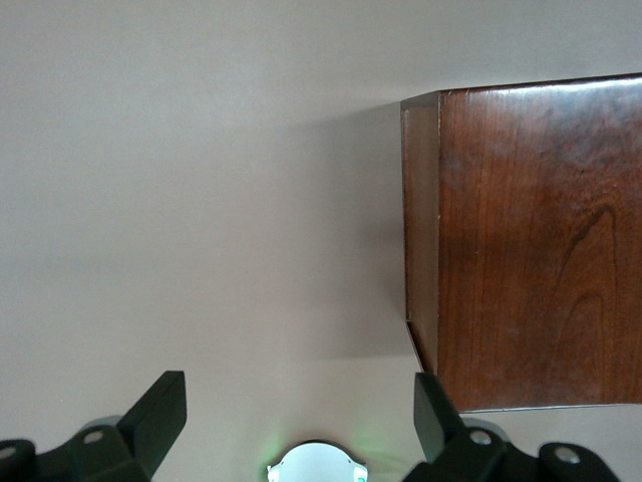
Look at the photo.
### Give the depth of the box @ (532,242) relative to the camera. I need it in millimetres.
about 375 mm

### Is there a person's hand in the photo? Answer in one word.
No

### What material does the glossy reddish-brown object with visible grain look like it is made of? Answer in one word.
Wood

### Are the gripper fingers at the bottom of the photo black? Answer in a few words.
Yes, they are black.

